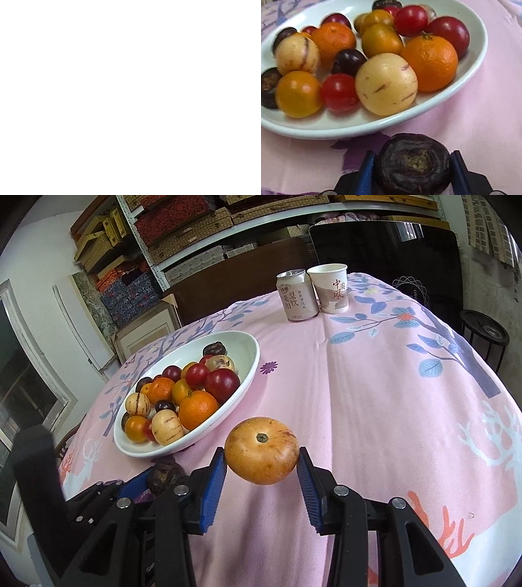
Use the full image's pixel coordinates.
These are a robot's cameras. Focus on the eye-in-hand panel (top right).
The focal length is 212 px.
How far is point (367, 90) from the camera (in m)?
0.13
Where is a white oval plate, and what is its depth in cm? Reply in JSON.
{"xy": [347, 131], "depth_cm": 11.3}
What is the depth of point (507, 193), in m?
0.12
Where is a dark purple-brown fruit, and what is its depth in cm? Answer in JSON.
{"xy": [414, 168], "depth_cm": 10.7}
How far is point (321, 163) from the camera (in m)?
0.14
